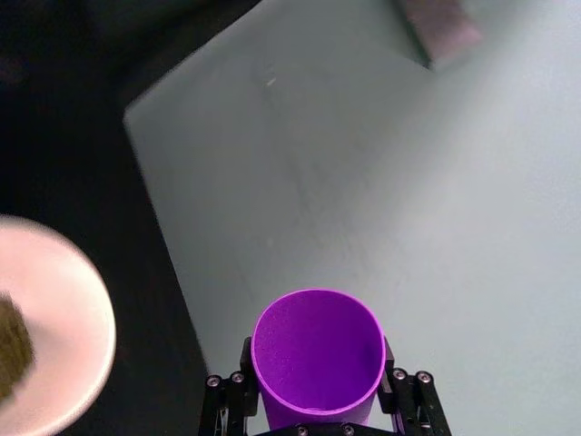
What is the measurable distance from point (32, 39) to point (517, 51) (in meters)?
0.78

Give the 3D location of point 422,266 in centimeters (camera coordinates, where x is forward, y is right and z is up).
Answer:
(67.8, 25.2, -9.1)

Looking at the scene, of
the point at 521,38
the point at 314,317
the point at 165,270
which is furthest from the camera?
the point at 521,38

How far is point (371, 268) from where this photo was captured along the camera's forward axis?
70.5cm

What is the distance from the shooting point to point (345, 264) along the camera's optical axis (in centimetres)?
72.1

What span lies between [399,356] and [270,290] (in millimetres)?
289

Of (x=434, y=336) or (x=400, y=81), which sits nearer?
(x=434, y=336)

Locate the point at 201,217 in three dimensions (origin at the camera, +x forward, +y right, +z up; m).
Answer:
(0.828, -0.205, 0.002)

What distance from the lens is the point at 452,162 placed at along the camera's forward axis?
26.57 inches

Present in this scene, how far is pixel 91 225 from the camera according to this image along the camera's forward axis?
1.307 feet

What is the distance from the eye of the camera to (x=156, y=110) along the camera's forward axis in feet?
2.91

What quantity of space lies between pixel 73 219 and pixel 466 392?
689mm

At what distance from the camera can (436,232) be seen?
675 millimetres

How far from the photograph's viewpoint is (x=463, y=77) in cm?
68.0

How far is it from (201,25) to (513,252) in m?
0.76

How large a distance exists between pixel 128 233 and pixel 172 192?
42.8 centimetres

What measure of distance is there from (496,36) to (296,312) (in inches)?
29.39

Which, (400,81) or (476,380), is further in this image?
(400,81)

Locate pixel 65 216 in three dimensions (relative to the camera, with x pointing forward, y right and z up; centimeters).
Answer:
(37.3, -23.6, 0.2)

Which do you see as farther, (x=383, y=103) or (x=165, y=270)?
(x=383, y=103)

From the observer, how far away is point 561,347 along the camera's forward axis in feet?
1.99

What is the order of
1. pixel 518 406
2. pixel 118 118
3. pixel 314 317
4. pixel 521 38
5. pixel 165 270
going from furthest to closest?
pixel 521 38 → pixel 518 406 → pixel 118 118 → pixel 165 270 → pixel 314 317

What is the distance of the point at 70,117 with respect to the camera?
1.445ft
